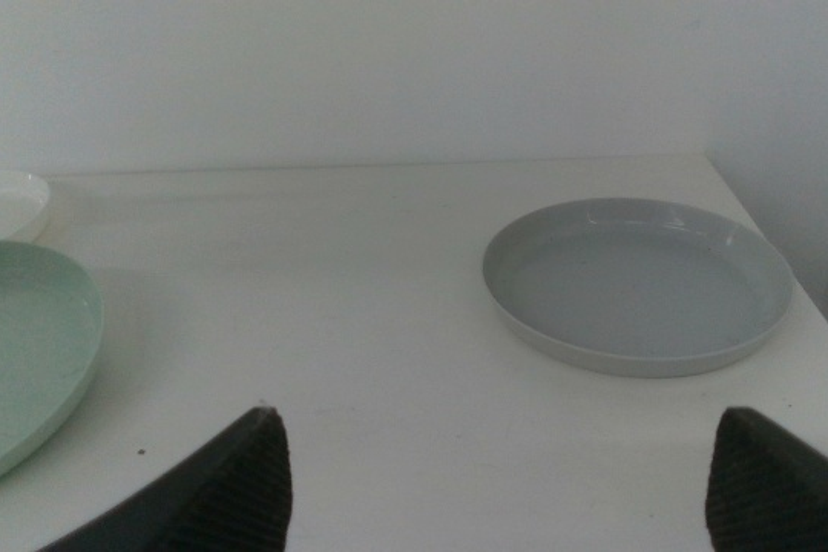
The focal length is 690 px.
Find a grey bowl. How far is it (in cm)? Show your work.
Position in the image: (635, 284)
Edges: (484, 266), (787, 309)
Size in pixels = sqrt((787 - 484)^2 + (309 - 266)^2) = 306 px
Actual size: about 17.8 cm
Distance from the camera = focal length * actual size / size in pixels = 690 * 17.8 / 306 = 40.1 cm
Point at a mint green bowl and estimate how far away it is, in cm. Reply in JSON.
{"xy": [19, 361], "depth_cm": 38.8}
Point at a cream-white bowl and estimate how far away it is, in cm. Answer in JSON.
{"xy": [3, 201], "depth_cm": 55.5}
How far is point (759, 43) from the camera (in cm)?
56.9
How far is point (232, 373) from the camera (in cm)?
38.2
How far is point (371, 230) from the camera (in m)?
0.521
